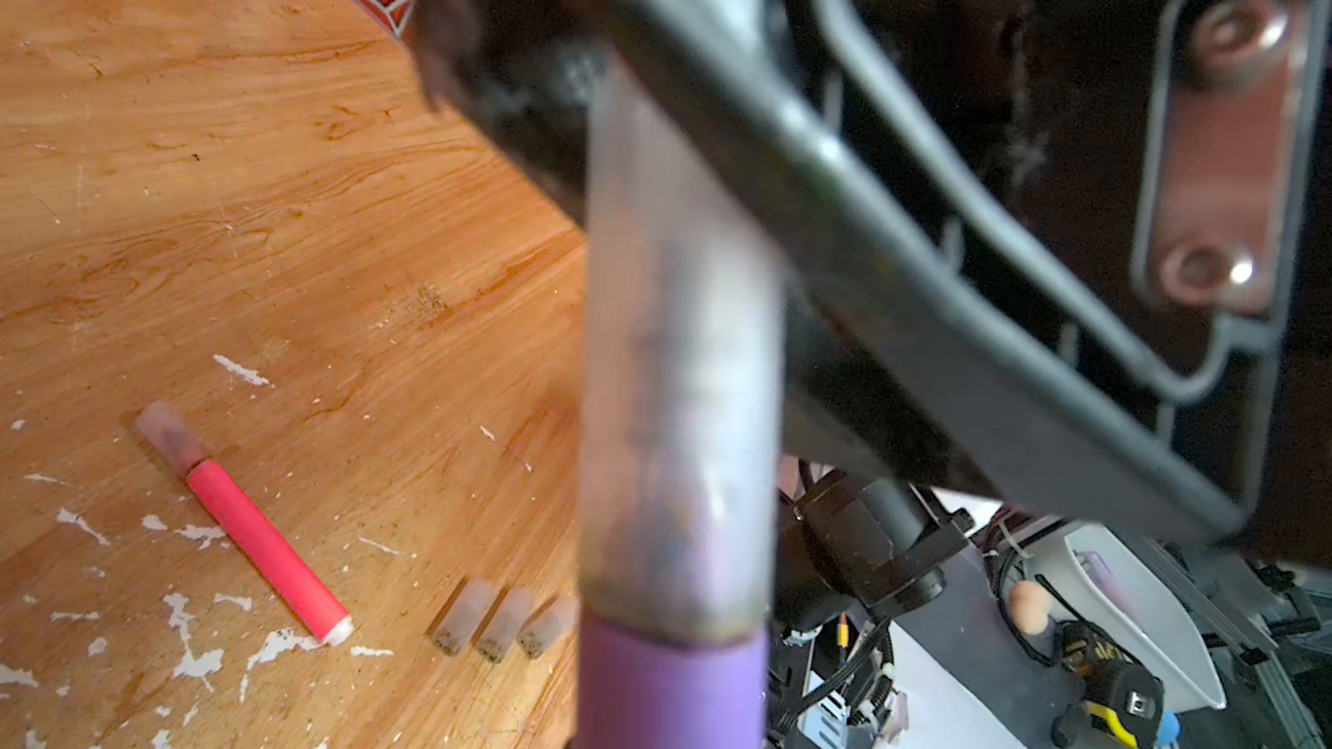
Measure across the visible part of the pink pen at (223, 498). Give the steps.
Real size ≈ 13.6 cm
Endpoints: (146, 408), (344, 639)
Size in the image = √((344 − 146)² + (639 − 408)²) = 304 px
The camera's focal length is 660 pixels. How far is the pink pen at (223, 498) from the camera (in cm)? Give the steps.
Distance from the camera = focal length × real size ÷ size in the image = 660 × 13.6 ÷ 304 = 29.5 cm
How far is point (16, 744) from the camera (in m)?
0.223
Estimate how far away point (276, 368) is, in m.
0.362
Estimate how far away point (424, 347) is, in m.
0.432
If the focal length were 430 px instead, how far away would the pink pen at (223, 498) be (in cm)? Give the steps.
Distance from the camera = focal length × real size ÷ size in the image = 430 × 13.6 ÷ 304 = 19.2 cm
